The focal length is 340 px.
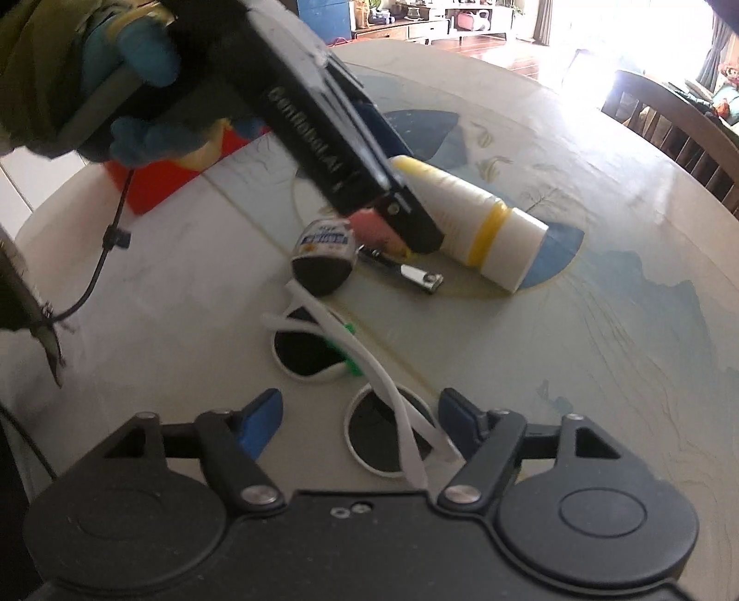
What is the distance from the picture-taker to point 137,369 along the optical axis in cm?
18.3

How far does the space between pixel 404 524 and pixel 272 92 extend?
11.6 cm

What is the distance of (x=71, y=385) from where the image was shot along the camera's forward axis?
17.8 centimetres

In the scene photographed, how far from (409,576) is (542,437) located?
0.061 meters

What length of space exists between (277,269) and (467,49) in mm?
3669

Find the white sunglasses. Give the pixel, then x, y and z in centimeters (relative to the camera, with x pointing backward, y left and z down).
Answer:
[365, 398], at (-16.9, -0.1, 4.1)

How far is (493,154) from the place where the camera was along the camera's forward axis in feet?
0.891

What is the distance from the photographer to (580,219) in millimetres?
227

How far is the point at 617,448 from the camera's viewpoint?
6.5 centimetres

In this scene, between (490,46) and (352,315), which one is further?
(490,46)

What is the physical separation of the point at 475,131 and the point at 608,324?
0.738 ft

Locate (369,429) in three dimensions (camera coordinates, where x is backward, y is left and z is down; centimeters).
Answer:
(-16.1, -0.3, 5.4)

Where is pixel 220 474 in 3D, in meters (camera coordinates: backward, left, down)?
(-0.062, 0.030, 0.032)

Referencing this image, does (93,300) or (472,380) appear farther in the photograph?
(93,300)

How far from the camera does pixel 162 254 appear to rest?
0.232 metres

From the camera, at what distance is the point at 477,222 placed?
0.174 m

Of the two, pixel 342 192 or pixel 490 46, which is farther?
pixel 490 46

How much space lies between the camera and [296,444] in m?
0.159
